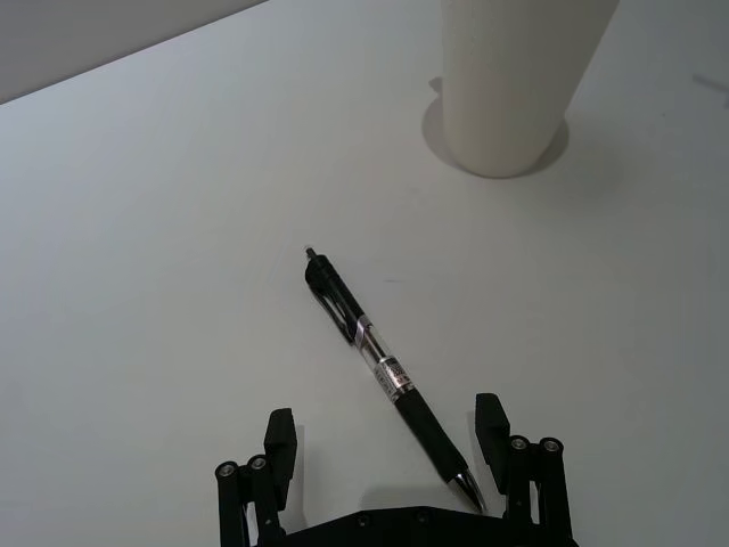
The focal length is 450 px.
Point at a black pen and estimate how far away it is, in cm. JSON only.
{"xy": [383, 367], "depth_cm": 22.2}
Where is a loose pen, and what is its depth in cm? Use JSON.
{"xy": [365, 341], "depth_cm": 23.1}
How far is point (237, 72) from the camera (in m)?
0.360
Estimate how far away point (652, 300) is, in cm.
24.1
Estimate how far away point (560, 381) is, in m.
0.219
